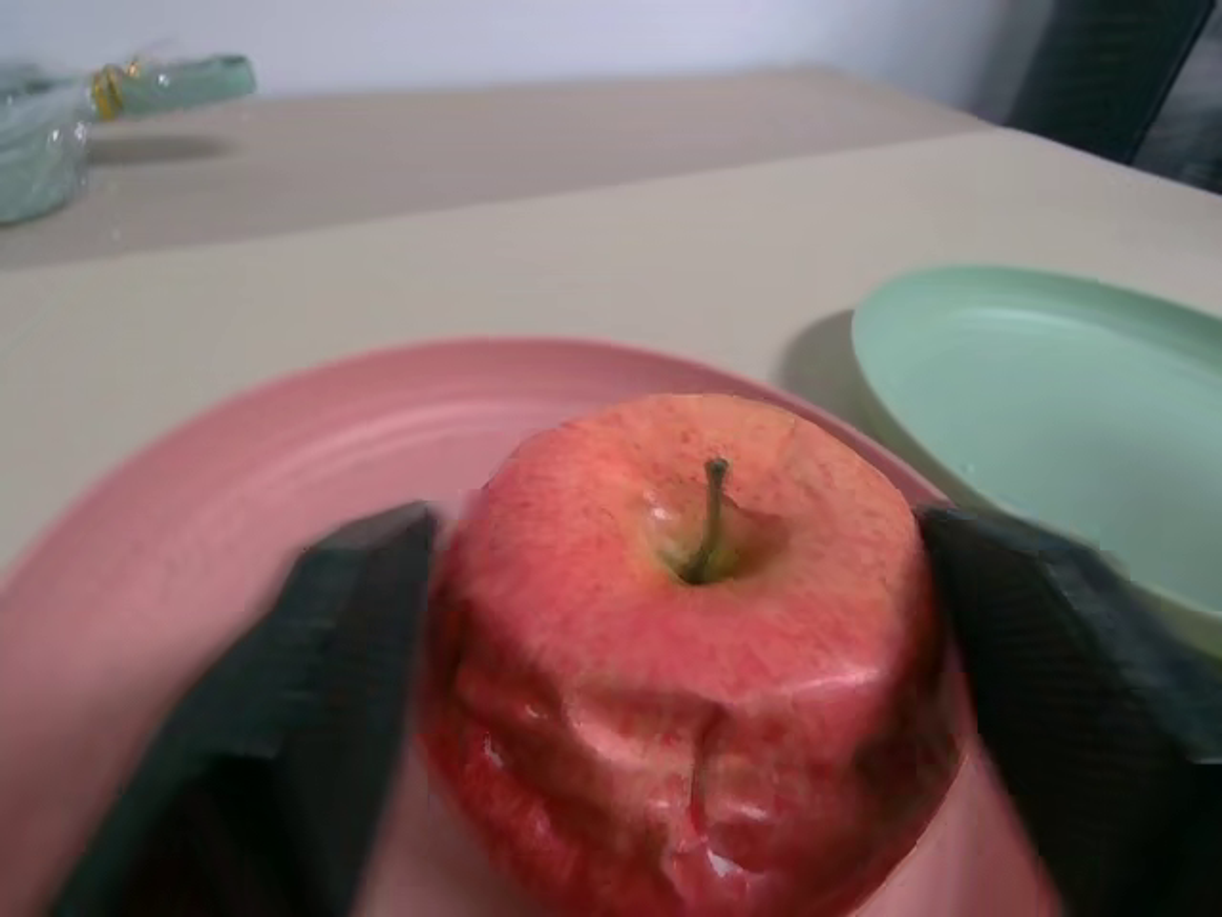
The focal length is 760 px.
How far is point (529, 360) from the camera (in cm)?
21.6
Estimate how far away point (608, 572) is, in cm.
8.7
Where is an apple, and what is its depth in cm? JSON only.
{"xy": [684, 715], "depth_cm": 7.3}
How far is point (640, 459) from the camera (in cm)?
10.6
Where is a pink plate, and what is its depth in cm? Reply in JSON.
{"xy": [163, 562], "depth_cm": 15.2}
